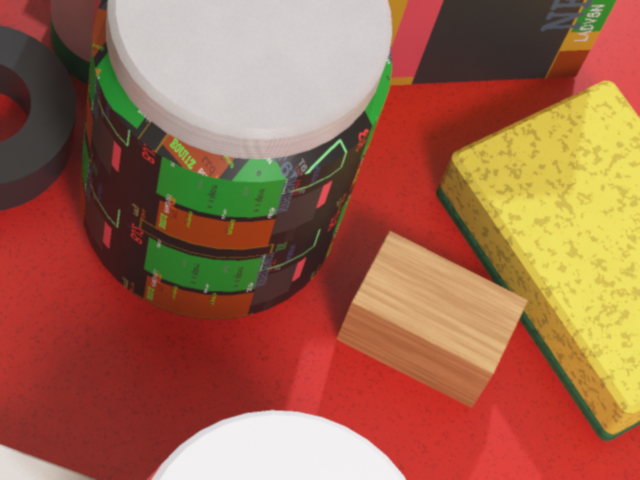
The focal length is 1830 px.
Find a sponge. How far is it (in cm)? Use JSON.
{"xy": [565, 240], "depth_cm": 59.5}
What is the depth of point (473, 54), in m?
0.633
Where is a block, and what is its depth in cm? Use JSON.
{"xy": [431, 319], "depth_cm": 57.4}
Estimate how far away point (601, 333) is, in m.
0.582
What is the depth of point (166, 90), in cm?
49.1
